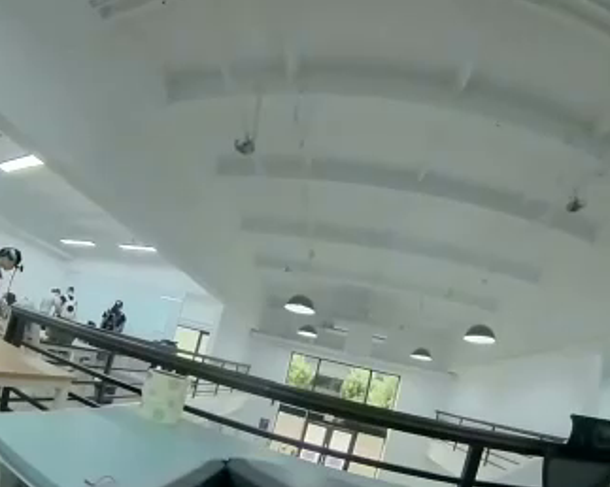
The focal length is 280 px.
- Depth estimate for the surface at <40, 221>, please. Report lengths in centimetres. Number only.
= 473.3
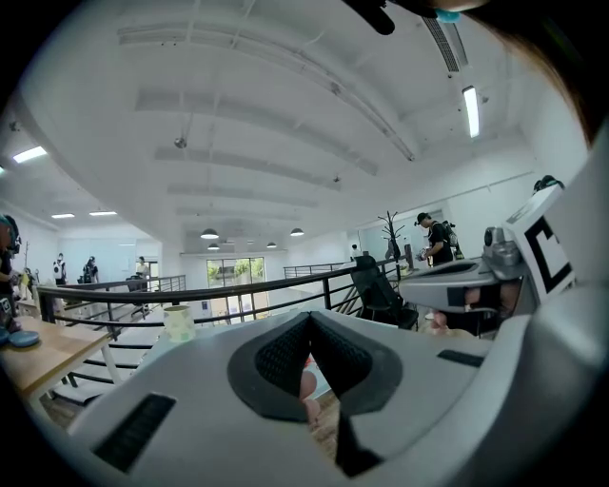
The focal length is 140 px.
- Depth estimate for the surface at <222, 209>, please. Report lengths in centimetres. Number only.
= 480.8
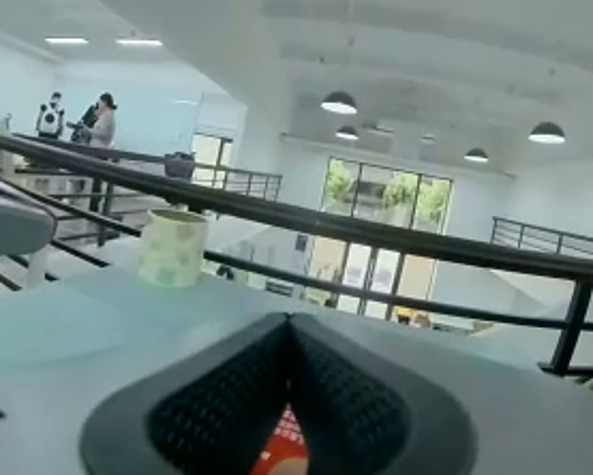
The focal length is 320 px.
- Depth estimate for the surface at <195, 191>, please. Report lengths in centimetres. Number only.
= 108.6
